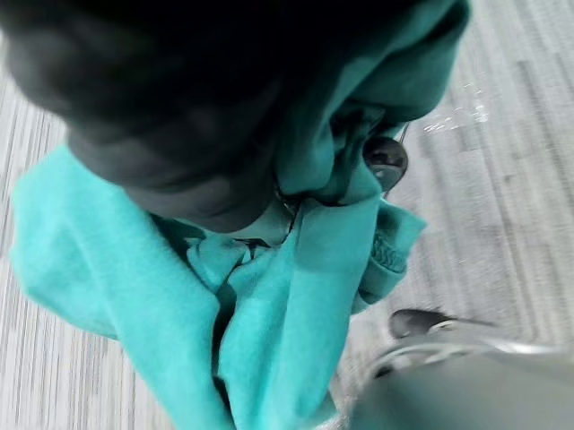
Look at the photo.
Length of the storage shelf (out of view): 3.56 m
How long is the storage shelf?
The storage shelf is 3.56 m long.

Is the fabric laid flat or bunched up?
It's bunched up and creased.

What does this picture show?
A close view of a crumpled teal cloth under a dark gripper part, over a grey streaked surface, with a blurry grey object at the lower right.

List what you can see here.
teal cloth, dark gripper part, grey streaked surface, blurry grey object with a pale rim

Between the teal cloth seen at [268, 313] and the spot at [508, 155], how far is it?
approximately 721 mm

